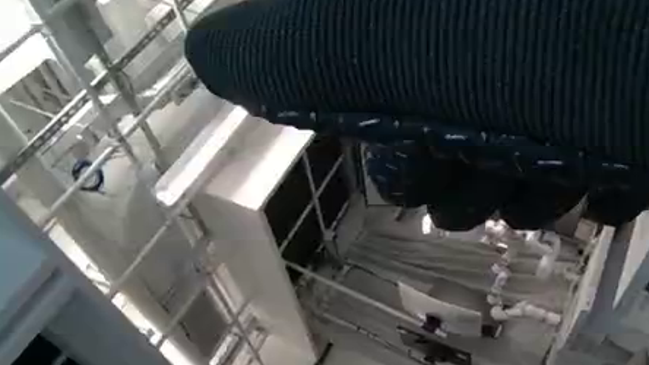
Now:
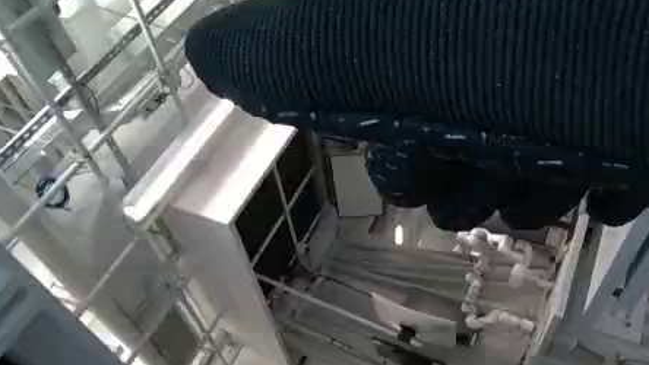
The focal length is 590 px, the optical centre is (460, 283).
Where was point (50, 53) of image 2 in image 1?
[87, 37]
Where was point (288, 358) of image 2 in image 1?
[314, 344]
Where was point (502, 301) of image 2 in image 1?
[528, 293]
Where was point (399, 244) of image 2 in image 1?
[427, 234]
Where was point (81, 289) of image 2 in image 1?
[113, 272]
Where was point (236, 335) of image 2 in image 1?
[263, 320]
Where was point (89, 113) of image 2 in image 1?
[125, 97]
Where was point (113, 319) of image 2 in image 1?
[144, 301]
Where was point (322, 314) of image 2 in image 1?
[348, 302]
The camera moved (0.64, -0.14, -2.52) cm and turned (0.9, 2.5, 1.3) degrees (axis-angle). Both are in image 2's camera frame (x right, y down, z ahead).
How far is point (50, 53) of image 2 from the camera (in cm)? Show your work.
Same point in image 1: (87, 37)
Lens distortion: small
Without the rotation = (87, 37) rotated by (-0.9, -2.5, -1.3) degrees = (47, 50)
Parallax in x = 47 - 50 = -3 px, too small to triangulate
Depth ~ 219.9 cm
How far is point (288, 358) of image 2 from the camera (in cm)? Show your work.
Same point in image 1: (314, 344)
Lens distortion: small
Without the rotation = (314, 344) rotated by (-0.9, -2.5, -1.3) degrees = (288, 358)
Parallax in x = 288 - 288 = 0 px, too small to triangulate
Depth ~ 454.9 cm
